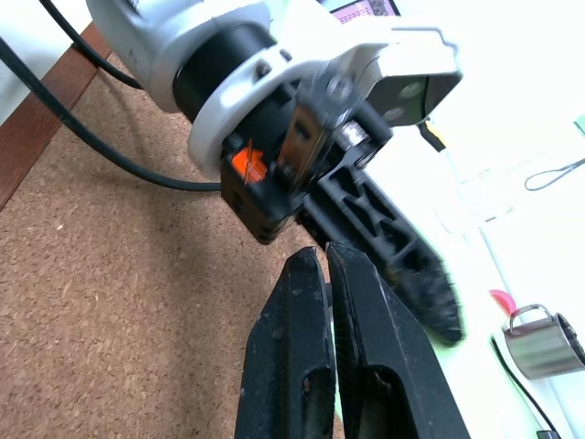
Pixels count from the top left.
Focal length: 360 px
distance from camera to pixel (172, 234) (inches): 7
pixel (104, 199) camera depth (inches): 7
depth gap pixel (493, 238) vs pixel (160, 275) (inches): 19
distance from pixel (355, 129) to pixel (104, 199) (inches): 5
